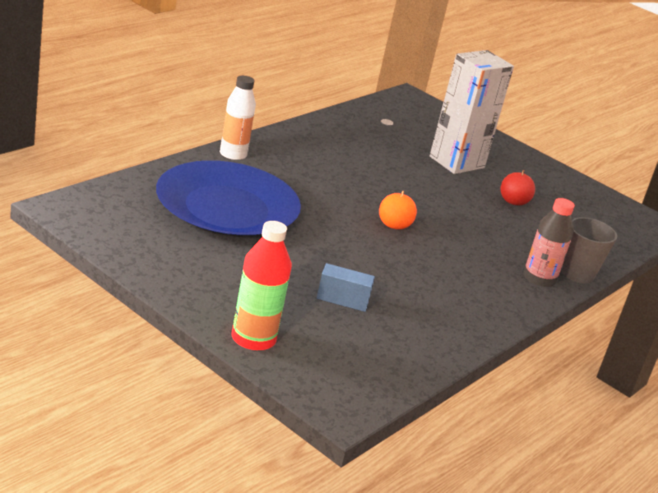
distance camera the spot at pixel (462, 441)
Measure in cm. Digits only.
288
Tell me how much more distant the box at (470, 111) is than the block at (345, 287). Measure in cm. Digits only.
38
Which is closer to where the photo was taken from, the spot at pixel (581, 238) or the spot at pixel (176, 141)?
spot at pixel (581, 238)
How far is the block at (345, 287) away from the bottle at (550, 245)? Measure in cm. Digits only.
35
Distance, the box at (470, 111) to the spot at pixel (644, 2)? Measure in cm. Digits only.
459
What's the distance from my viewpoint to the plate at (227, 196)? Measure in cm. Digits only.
190
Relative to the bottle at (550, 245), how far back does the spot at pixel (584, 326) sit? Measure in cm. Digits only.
161
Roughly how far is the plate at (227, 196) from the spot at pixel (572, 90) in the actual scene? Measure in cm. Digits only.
338
